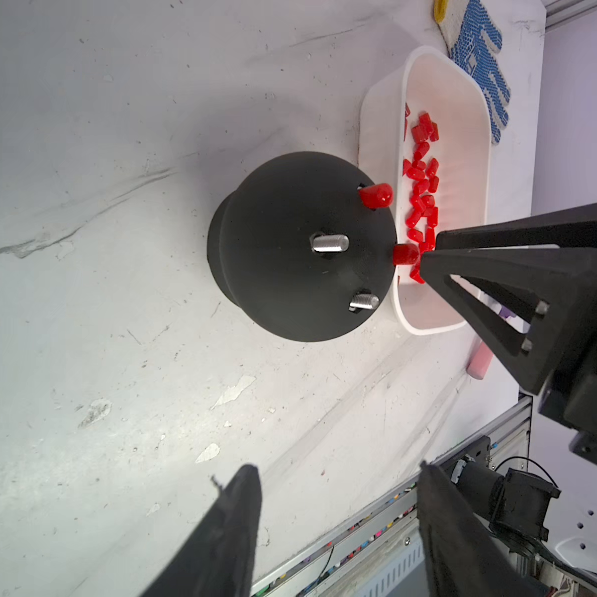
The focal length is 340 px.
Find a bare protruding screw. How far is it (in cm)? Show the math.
Location: (328, 243)
Endpoints: (311, 243), (348, 243)
Apparent size = 348 - 311 = 37 px
True size ≈ 1.9 cm
Distance = focal length × true size / apparent size = 340 × 1.9 / 37 = 17.5 cm
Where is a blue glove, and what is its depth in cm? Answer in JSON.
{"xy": [470, 32], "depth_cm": 44.3}
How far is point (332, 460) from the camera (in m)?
0.347
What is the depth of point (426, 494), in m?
0.087
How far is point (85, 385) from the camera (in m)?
0.204
